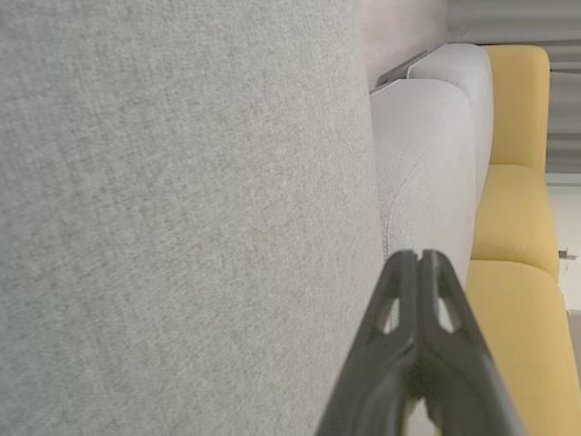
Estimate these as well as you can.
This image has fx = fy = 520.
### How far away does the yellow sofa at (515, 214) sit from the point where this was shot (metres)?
Roughly 1.971 m

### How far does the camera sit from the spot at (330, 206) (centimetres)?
Roughly 29.3 cm

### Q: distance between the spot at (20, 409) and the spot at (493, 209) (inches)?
Roughly 82.8 in

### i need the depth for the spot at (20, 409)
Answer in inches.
Roughly 5.3 in

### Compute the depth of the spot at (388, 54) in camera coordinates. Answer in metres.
Roughly 1.909 m

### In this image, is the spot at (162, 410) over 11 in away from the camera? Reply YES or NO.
NO

